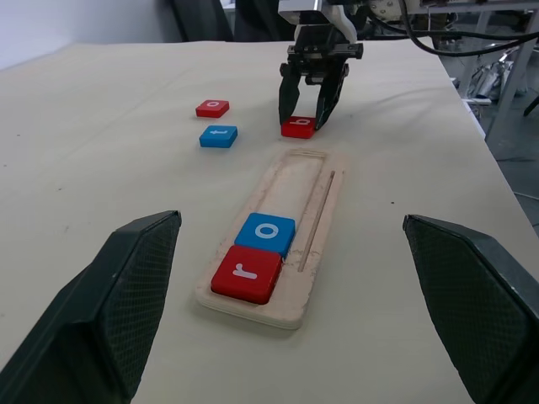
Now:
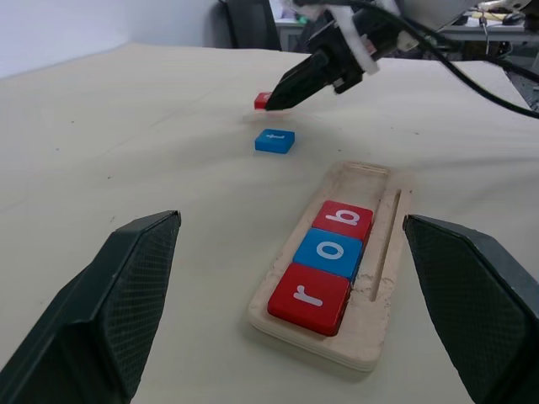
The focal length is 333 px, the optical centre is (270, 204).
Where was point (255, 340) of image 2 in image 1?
[202, 316]
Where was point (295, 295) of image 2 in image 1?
[234, 272]
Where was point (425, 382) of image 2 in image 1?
[342, 331]
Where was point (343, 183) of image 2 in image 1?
[281, 170]
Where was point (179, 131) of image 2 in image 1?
[129, 133]
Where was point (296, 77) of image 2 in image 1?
moved
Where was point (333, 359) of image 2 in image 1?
[267, 323]
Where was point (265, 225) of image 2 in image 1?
[211, 216]
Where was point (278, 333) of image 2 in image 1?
[220, 307]
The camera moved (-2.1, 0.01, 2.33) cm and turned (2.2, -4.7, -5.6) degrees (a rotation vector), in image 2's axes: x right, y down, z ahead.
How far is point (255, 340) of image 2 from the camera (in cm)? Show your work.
In image 1: (202, 316)
Lens distortion: small
Corrected for the turn = (202, 316) rotated by (-2.2, 4.7, 5.6) degrees = (218, 323)
Disparity in x = 218 - 255 = -37 px
Pixels from centre = 218 - 270 = -52 px
Depth = (focal length × move right - pixels from centre × move ahead) / disparity = (333 × (-2.1) - (-52) × 2.33) / (-37) = (-699.3 - (-121.16)) / (-37) = -578.14 / (-37) = 15.6 cm
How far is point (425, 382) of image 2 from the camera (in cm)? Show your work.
In image 1: (342, 331)
Lens distortion: small
Corrected for the turn = (342, 331) rotated by (-2.2, 4.7, 5.6) degrees = (359, 357)
Disparity in x = 359 - 425 = -66 px
Pixels from centre = 359 - 270 = 89 px
Depth = (focal length × move right - pixels from centre × move ahead) / disparity = (333 × (-2.1) - 89 × 2.33) / (-66) = (-699.3 - 207.37) / (-66) = -906.67 / (-66) = 13.7 cm
